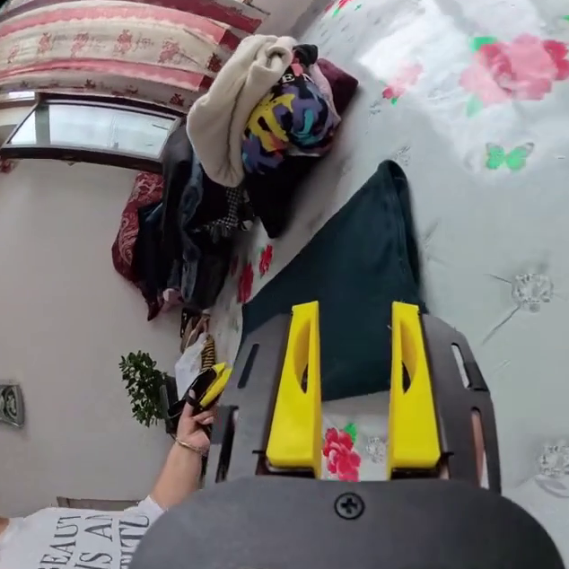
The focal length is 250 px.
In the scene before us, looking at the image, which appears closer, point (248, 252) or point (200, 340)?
point (248, 252)

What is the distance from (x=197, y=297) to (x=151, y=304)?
2.871 feet

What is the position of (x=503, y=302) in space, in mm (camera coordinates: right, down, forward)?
(178, 10, 155)

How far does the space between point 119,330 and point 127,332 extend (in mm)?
67

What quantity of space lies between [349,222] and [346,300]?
11.2 cm

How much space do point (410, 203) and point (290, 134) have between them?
23.8cm

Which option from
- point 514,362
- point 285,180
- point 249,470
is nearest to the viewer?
point 249,470

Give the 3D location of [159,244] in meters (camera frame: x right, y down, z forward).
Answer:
(-0.508, -0.165, 0.973)

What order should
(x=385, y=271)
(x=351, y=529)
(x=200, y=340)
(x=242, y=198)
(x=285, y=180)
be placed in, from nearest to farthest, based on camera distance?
(x=351, y=529)
(x=385, y=271)
(x=285, y=180)
(x=242, y=198)
(x=200, y=340)

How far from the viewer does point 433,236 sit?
23.2 centimetres

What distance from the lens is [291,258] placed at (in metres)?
0.529

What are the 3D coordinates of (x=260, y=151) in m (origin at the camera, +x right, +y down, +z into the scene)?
(-0.048, -0.226, 0.405)

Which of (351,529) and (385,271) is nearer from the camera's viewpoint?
(351,529)

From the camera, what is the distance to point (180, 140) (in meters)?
0.614

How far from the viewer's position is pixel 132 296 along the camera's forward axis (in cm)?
181.4

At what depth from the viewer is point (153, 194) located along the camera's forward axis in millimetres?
1657

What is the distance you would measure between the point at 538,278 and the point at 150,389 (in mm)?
1637

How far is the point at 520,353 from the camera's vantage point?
0.133 m

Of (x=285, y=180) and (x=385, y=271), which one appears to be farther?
(x=285, y=180)

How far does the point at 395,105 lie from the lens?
0.314 m

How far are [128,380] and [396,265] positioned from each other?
5.330 ft

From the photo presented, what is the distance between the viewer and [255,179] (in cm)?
49.7

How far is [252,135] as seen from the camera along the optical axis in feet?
1.283
